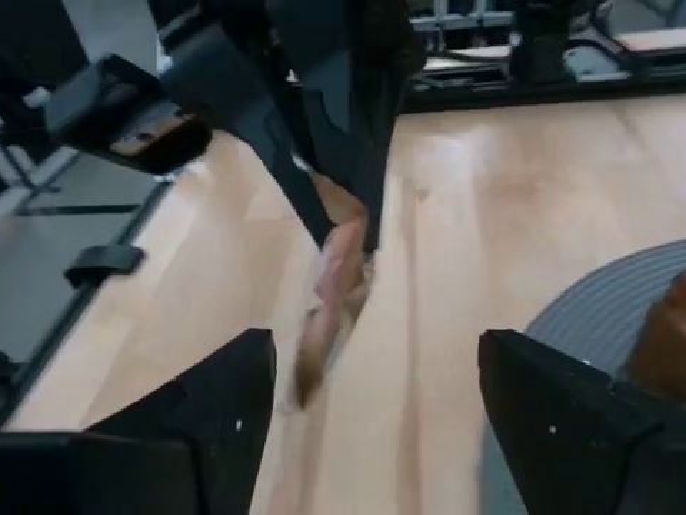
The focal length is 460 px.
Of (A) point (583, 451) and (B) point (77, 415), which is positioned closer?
(A) point (583, 451)

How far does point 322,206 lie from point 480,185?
275 millimetres

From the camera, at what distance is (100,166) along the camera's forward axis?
249.9 centimetres

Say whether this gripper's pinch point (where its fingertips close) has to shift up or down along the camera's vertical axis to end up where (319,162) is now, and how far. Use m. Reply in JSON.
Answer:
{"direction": "up", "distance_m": 0.047}

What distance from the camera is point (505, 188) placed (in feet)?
1.216

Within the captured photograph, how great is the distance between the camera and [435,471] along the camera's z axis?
0.694 feet

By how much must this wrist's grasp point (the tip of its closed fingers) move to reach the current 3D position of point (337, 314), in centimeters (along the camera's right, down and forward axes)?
(-0.9, -0.5, 0.9)

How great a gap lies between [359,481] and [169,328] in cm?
16.1

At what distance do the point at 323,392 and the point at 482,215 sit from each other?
183 millimetres

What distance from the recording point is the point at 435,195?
37.6 centimetres

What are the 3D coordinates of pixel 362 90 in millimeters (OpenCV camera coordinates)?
(6, -51, 142)

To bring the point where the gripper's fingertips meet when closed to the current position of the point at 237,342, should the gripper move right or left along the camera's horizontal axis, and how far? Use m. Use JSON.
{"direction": "left", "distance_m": 0.029}

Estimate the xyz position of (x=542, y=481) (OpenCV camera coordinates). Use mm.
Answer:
(34, 39, 80)

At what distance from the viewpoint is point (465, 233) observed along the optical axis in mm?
334

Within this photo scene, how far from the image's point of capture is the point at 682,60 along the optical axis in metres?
0.464

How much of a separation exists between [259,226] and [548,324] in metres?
0.223

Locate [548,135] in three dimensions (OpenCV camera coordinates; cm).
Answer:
(18.5, -11.0, 42.3)

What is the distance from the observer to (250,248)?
35.5cm

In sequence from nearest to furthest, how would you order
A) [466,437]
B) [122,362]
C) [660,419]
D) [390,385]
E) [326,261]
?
[660,419] < [326,261] < [466,437] < [390,385] < [122,362]

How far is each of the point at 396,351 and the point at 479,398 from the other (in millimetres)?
52

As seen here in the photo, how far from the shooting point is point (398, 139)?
0.455 m

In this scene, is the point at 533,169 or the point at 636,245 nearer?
the point at 636,245

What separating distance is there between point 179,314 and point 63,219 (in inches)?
85.33

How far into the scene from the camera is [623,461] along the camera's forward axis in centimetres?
6.1

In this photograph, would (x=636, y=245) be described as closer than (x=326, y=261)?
No

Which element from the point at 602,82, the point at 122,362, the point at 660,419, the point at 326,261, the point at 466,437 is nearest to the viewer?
the point at 660,419

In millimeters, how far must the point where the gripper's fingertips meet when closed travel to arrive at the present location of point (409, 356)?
159
